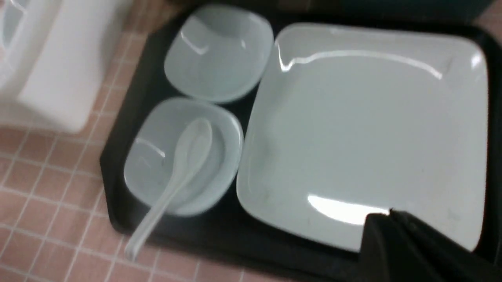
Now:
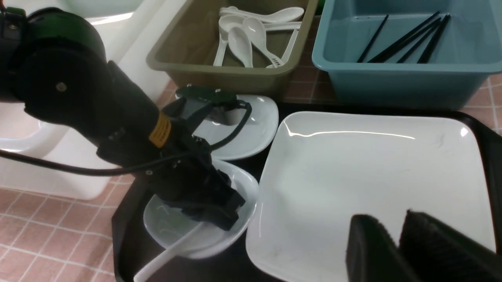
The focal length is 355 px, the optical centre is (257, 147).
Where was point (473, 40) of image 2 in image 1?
out of view
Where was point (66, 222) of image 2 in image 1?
[54, 159]
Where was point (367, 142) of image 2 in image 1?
[368, 70]
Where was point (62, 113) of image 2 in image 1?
moved
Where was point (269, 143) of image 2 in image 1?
[260, 76]
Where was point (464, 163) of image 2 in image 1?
[471, 95]
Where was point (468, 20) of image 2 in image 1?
out of view
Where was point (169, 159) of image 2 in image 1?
moved
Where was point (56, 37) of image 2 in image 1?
moved
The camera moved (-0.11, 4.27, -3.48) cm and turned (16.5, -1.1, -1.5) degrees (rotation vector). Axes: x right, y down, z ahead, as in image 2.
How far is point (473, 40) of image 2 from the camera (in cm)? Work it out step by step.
Match in image 1: out of view, so can't triangulate
Depth by eye ≈ 52.0 cm
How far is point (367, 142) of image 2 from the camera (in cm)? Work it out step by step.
Match in image 1: (368, 70)
Lens distortion: small
With the camera's turn undone = (368, 70) rotated by (-16.5, 1.1, 1.5) degrees = (374, 176)
Parallax in y = 176 − 142 = 34 px
Pixels from centre = 176 − 147 = 29 px
Depth = (focal length × move down − pixels from centre × move ahead) ÷ parallax = (355 × 4.27 − 29 × (-3.48)) ÷ 34 = (1515.85 − (-100.92)) ÷ 34 = 1616.77 ÷ 34 = 47.6 cm
